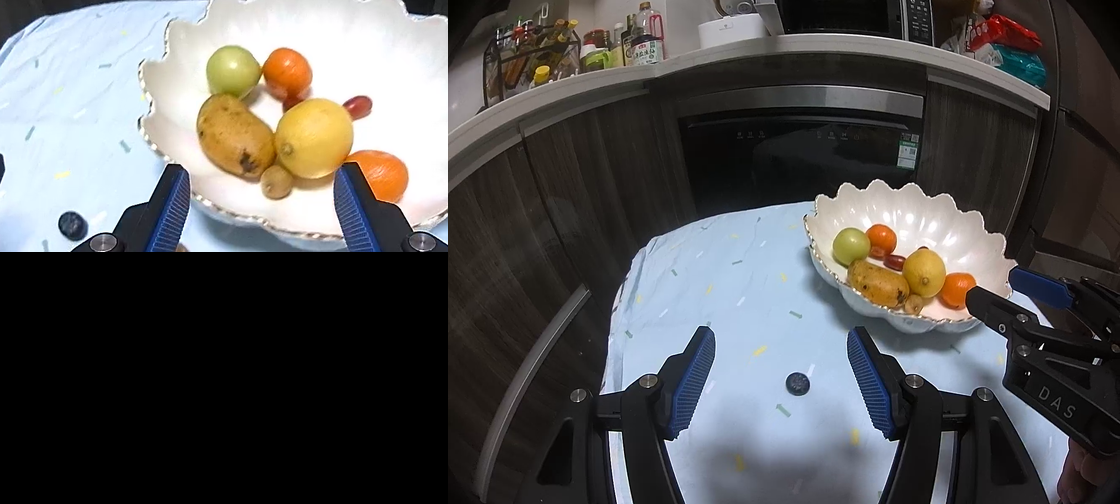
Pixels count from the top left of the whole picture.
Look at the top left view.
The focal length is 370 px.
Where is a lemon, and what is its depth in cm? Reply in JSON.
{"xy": [314, 137], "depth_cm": 22.9}
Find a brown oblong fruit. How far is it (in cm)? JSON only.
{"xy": [235, 137], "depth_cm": 24.8}
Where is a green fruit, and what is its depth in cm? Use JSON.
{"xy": [234, 72], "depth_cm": 29.7}
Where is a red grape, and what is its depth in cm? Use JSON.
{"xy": [359, 106], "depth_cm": 30.4}
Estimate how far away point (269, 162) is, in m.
0.25
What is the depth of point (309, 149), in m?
0.23
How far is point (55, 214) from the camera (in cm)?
23.3
